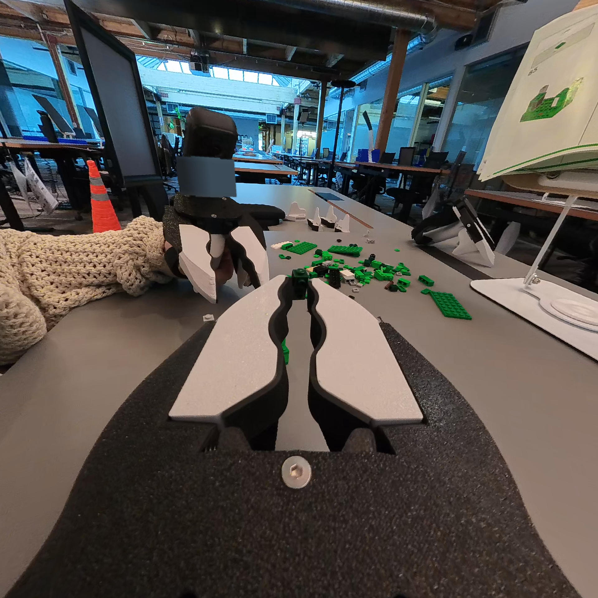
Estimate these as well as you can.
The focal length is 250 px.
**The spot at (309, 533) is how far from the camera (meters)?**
0.042m

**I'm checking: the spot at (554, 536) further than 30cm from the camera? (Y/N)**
N

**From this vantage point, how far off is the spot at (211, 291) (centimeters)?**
21.0cm

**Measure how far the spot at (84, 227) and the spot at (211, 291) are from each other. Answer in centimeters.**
356.0cm

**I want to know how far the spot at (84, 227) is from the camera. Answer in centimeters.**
279.6cm

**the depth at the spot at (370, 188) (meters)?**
4.011m

